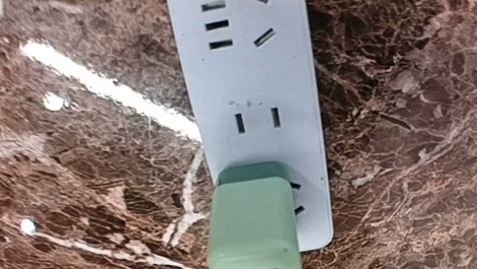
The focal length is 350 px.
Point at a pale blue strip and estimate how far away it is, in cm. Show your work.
Position in the image: (246, 46)
Opposite edges: (185, 79), (313, 60)
Size in pixels = sqrt((313 - 185)^2 + (79 - 60)^2) = 129 px
True size: about 4.3 cm
Depth = focal length * true size / size in pixels = 350 * 4.3 / 129 = 11.7 cm
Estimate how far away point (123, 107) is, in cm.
14.3
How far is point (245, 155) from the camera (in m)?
0.126
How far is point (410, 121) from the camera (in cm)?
15.5
